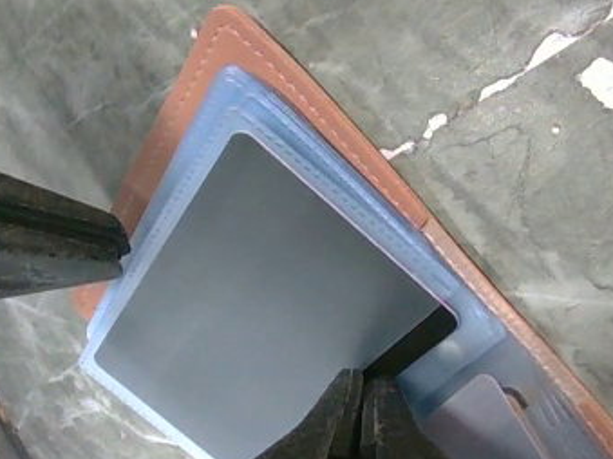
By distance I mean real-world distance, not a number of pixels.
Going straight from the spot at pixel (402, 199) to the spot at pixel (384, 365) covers 35 mm.
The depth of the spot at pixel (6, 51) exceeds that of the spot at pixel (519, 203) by 86 mm.
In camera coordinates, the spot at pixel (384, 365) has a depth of 143 mm.
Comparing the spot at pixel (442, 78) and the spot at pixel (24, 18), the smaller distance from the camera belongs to the spot at pixel (442, 78).
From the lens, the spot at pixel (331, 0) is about 134 mm away.
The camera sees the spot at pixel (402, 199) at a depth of 134 mm.
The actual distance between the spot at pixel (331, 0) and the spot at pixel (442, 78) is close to 26 mm.
